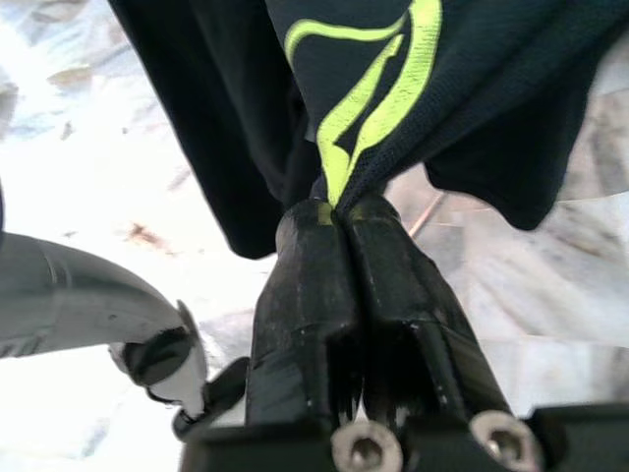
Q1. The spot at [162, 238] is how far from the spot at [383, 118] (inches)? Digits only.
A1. 40.9

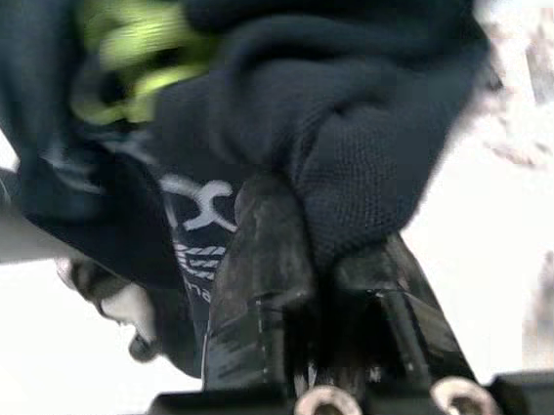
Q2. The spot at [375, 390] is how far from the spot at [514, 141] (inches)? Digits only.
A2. 41.0

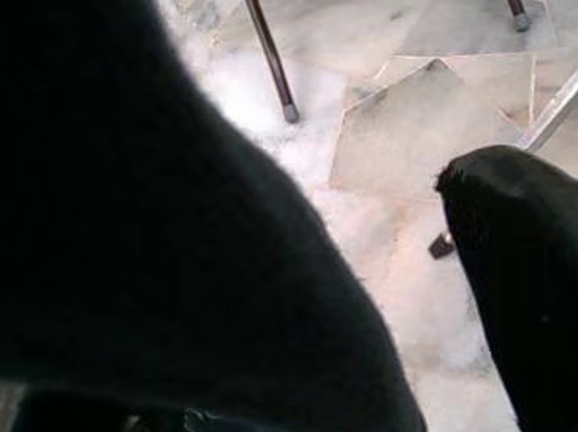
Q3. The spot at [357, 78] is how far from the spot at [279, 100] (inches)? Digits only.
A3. 5.8

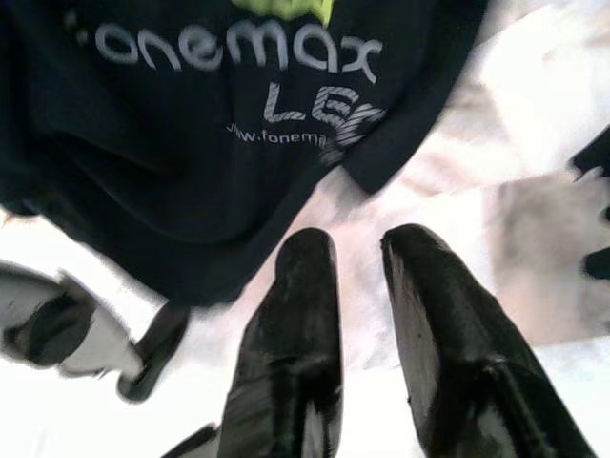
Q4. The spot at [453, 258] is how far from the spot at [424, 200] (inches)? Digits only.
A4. 31.3

